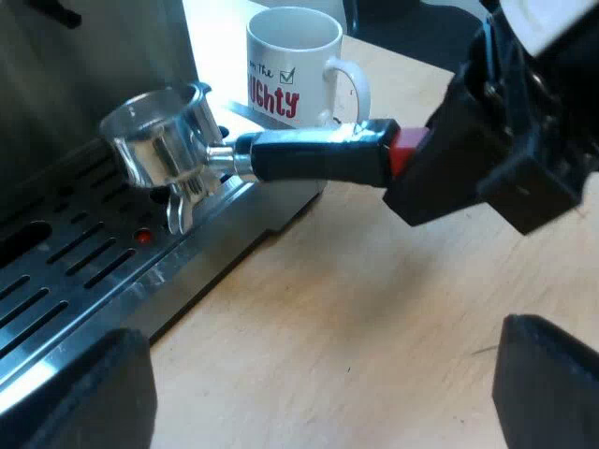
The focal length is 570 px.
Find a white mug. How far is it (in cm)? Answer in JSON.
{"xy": [294, 42], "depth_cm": 51.7}
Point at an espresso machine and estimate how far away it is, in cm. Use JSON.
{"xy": [94, 262], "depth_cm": 33.2}
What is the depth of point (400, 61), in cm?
64.4
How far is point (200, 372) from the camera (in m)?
0.349
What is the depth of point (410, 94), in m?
0.596
